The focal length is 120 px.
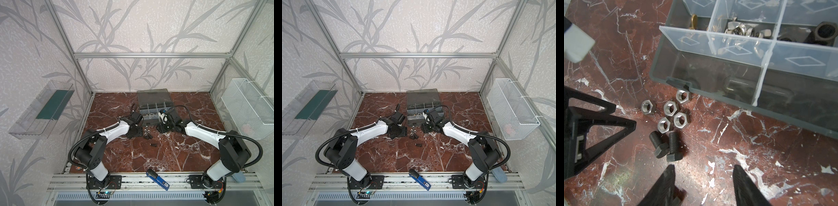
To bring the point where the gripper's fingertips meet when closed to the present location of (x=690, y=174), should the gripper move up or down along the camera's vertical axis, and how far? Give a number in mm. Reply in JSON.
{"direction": "down", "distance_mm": 56}

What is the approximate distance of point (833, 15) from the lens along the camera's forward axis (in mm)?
134

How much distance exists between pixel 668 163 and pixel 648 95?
0.409 ft

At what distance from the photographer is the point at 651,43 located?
244mm

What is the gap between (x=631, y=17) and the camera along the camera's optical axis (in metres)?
0.272

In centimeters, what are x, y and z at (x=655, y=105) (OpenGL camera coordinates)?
(-8.4, -0.5, -21.8)

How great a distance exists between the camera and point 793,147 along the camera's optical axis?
14.7 cm

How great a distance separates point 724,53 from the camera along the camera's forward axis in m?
0.166

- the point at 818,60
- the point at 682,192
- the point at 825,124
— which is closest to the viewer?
the point at 818,60

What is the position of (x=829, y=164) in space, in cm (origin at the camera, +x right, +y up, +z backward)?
(15.2, -6.8, -13.4)

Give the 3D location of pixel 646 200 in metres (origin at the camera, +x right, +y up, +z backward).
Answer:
(-0.028, -0.048, -0.061)

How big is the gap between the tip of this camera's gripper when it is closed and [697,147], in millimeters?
93

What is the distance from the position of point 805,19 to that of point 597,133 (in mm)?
415

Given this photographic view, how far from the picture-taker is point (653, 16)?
251 mm

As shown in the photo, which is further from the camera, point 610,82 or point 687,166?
point 610,82

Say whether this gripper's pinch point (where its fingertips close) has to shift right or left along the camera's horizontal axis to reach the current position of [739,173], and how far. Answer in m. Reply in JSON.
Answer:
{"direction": "right", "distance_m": 0.026}

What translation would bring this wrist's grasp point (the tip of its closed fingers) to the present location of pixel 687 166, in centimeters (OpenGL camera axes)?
(-2.1, -4.4, -9.2)

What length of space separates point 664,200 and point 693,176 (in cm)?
12.3

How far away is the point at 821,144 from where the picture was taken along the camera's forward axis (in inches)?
5.46

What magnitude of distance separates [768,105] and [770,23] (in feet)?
0.373

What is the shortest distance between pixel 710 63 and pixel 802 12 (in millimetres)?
130

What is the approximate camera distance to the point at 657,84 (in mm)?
225

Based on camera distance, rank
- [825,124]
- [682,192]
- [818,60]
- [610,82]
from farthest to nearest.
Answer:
[610,82] > [682,192] > [825,124] > [818,60]

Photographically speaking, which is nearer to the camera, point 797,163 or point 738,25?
point 797,163

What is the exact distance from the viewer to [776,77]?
160 millimetres

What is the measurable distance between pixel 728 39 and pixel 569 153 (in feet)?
0.641

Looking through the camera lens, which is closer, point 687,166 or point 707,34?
point 707,34
